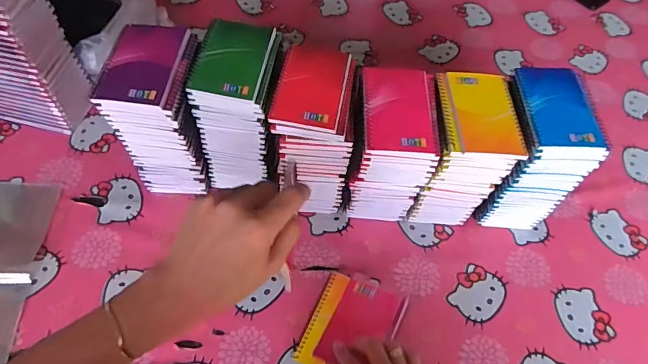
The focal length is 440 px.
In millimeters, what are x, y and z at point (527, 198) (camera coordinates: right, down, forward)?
(292, 23, 628)

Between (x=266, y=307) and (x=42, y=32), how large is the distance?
1.657 ft

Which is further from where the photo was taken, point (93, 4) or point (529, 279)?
point (93, 4)

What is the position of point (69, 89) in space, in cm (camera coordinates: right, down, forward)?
(-41.2, -14.9, 71.1)

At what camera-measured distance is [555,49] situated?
95.0 centimetres

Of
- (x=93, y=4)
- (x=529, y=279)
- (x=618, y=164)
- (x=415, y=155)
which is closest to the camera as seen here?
(x=415, y=155)

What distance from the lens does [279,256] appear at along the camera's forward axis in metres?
0.353

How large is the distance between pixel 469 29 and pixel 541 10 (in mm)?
196

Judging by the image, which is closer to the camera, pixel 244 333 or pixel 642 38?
pixel 244 333

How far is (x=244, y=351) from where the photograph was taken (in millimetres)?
579

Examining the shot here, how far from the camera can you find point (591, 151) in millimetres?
526

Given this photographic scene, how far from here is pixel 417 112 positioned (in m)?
0.537

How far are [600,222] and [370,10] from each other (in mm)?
625

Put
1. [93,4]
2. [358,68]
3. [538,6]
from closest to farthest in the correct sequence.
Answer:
[358,68], [93,4], [538,6]

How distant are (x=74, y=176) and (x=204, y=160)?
235 mm

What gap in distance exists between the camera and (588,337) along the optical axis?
0.623 metres

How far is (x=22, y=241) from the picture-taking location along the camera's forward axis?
0.627m

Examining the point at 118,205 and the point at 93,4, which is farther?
the point at 93,4

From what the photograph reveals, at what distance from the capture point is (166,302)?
330mm

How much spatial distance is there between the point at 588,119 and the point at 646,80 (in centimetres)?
53.8

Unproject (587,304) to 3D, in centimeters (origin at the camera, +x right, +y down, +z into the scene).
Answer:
(38.9, 18.1, 64.9)

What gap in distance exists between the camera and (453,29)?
37.91 inches

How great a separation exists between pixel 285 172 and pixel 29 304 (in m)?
0.392
